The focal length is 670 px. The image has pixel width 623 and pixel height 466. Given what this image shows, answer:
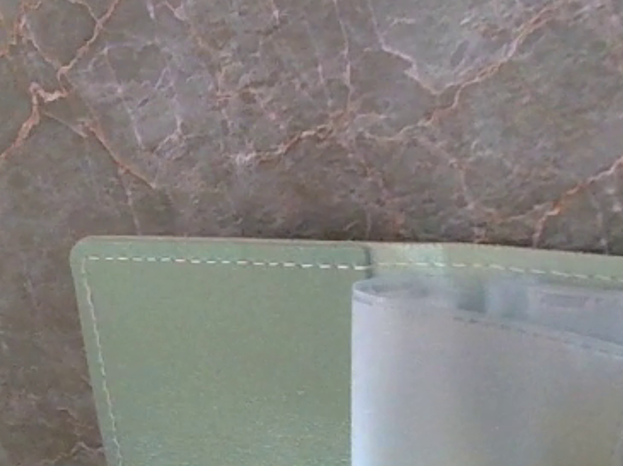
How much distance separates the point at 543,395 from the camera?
0.095 metres

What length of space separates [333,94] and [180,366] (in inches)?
2.82

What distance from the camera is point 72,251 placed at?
0.165 meters

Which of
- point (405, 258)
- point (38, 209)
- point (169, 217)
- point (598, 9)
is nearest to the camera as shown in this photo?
point (598, 9)

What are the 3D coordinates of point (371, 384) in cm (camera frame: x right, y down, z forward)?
(1.0, 2.6, 11.2)

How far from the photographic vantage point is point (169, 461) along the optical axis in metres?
0.157

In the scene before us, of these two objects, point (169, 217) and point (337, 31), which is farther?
point (169, 217)

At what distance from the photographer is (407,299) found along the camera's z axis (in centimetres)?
10.5

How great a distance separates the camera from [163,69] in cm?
13.6

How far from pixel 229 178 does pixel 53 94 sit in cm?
5.7

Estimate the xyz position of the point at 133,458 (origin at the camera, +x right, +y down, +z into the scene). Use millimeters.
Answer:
(-44, 56, 166)

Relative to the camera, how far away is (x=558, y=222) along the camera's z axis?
0.092 m

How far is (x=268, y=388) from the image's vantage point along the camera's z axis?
0.435 ft

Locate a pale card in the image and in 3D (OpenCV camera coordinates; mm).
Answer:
[485,439], at (27, 32, 100)

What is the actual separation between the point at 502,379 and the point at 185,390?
78 millimetres

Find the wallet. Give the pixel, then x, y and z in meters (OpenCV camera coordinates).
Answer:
(229, 355), at (-0.017, 0.025, 0.138)

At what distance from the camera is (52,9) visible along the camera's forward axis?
0.506 feet

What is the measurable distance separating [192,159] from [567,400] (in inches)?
3.27

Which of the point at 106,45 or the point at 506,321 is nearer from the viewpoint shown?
the point at 506,321
